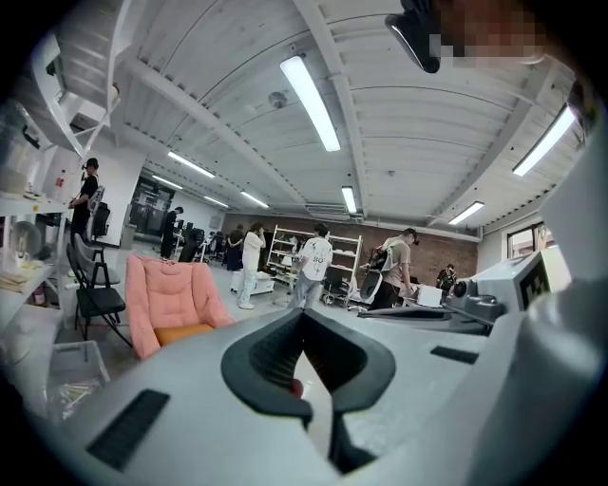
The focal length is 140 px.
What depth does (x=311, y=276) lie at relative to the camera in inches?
81.82

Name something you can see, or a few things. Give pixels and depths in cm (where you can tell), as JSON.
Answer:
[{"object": "black folding chair", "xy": [96, 298]}, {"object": "cushion", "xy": [183, 332], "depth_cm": 60.1}]

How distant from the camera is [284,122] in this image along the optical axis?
5.705 ft

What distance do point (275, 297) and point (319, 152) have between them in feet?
10.431

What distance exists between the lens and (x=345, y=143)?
1.917m

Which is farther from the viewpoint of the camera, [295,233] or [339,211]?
[295,233]

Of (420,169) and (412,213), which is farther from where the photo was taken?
(412,213)

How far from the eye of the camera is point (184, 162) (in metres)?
2.396

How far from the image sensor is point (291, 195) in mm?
4045

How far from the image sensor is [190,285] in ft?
3.032

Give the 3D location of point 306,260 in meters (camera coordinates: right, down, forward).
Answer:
(0.062, 0.291, 2.104)

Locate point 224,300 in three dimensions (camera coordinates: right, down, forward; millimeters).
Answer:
(-1419, 1093, 2328)

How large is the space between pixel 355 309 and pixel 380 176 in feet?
10.255

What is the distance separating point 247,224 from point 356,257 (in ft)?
13.667

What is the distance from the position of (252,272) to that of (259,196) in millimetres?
3590

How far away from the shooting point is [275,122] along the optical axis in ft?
5.779

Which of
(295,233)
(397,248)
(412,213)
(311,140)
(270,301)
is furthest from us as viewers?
(295,233)

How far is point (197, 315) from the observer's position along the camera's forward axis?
84.8 centimetres
